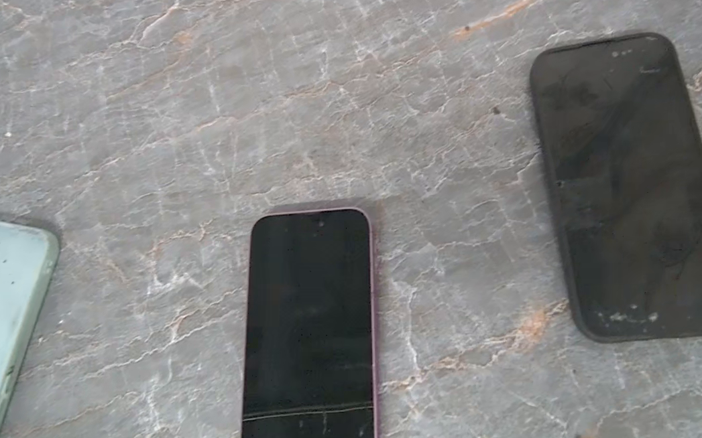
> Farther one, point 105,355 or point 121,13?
point 121,13
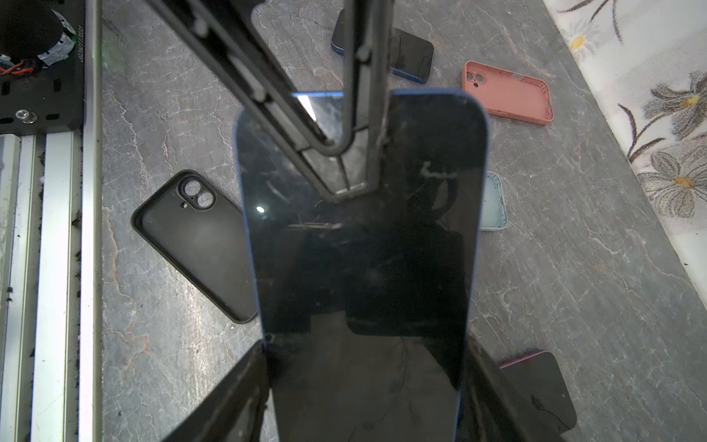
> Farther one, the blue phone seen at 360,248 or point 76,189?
point 76,189
